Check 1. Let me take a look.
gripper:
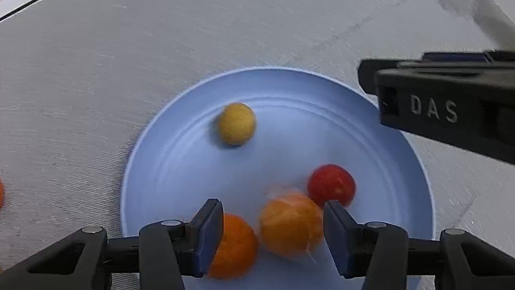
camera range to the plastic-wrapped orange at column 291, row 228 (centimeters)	19
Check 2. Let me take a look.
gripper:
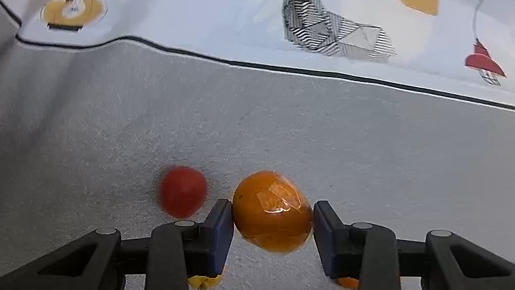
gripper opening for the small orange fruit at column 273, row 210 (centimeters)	4
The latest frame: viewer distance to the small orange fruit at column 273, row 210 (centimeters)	14
